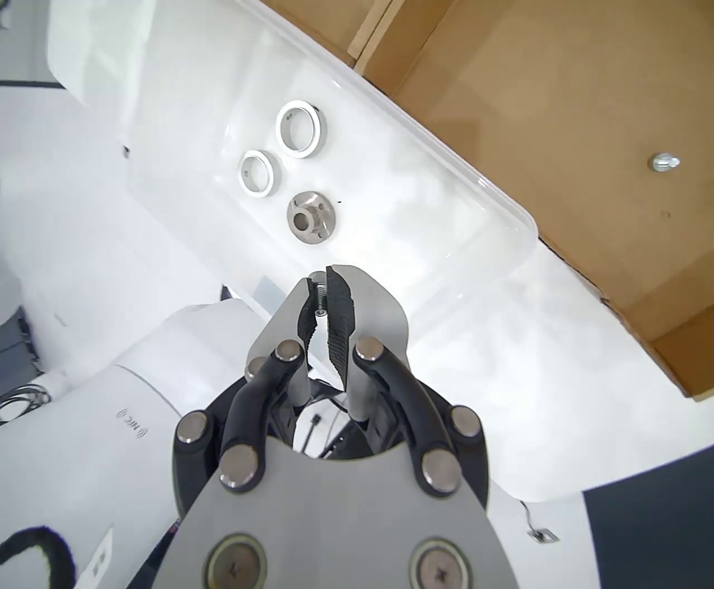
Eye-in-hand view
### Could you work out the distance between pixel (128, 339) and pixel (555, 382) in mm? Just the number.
2693

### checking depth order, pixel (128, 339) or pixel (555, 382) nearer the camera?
pixel (555, 382)

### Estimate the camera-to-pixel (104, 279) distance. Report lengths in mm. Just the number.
1938

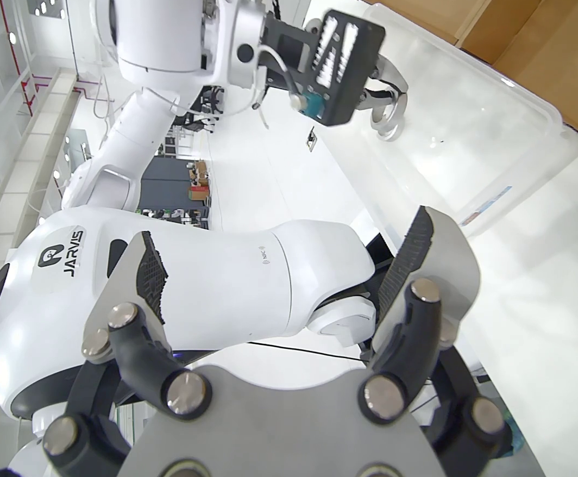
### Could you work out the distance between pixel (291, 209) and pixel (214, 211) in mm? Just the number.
2309

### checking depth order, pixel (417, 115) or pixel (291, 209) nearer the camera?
pixel (417, 115)

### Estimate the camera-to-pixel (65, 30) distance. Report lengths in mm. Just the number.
3995

